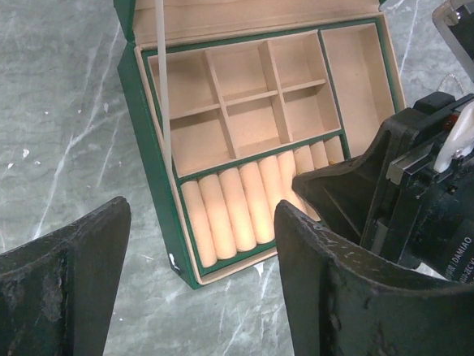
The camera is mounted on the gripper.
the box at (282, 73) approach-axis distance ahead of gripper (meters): 0.16
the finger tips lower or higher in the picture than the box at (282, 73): lower
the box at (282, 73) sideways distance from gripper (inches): 2 right
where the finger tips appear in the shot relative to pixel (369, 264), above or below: above
